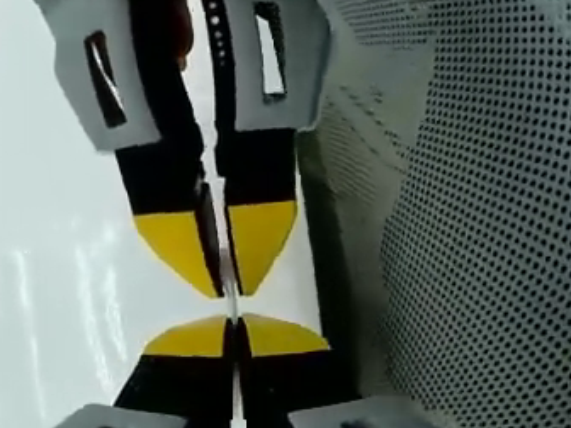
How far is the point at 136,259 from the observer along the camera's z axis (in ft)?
0.701

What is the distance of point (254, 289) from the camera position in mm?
135

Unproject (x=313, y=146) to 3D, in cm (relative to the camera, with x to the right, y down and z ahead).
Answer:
(1.8, -4.2, 22.8)

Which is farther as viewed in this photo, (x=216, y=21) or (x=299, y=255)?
(x=299, y=255)

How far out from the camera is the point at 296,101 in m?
0.095

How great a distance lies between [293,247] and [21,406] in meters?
0.220

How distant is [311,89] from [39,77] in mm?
387

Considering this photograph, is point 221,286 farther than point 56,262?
No

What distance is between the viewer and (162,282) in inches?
8.09

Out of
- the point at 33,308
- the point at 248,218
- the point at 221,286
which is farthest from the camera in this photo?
the point at 33,308

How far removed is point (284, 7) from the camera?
7.8 cm

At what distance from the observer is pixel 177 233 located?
0.116 m

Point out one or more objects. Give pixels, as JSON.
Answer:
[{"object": "resealable bag", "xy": [525, 182]}]

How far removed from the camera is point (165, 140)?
0.099 m

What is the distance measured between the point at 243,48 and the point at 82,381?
0.696 feet

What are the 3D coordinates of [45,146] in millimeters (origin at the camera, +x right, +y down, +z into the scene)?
(-218, -54, 271)

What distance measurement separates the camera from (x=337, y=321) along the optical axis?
7.27 inches

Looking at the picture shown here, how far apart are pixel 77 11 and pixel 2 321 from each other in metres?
0.250
